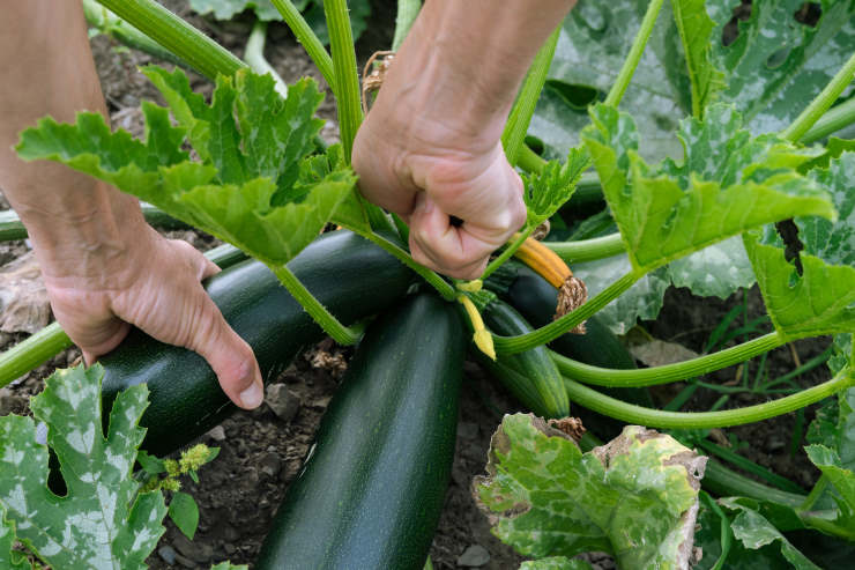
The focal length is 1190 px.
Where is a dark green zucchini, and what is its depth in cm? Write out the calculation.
Pixel: (257, 324)
Opposite edges: (106, 405), (384, 252)
Span in pixels = sqrt((384 - 106)^2 + (405 - 252)^2) = 317 px
Real span: about 25.6 cm
Depth = focal length * real span / span in pixels = 1190 * 25.6 / 317 = 96.1 cm
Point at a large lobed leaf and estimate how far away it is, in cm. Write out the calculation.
Pixel: (229, 164)
Opposite edges: (28, 130), (354, 189)
Span in pixels = sqrt((354 - 28)^2 + (189 - 130)^2) = 331 px
Real span: about 20.7 cm
Depth = focal length * real span / span in pixels = 1190 * 20.7 / 331 = 74.4 cm
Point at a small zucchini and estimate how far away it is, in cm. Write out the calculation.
Pixel: (527, 365)
Opposite edges: (490, 303), (557, 416)
Span in pixels = sqrt((557 - 490)^2 + (416 - 303)^2) = 131 px
Real span: about 11.3 cm
Depth = focal length * real span / span in pixels = 1190 * 11.3 / 131 = 102.6 cm
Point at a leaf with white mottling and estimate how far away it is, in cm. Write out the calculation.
Pixel: (698, 184)
Opposite edges: (601, 182), (820, 186)
Span in pixels = sqrt((820 - 601)^2 + (186 - 182)^2) = 219 px
Real span: about 14.2 cm
Depth = focal length * real span / span in pixels = 1190 * 14.2 / 219 = 77.2 cm
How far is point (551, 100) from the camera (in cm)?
128.0
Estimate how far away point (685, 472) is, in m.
0.849
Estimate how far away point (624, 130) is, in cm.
77.6
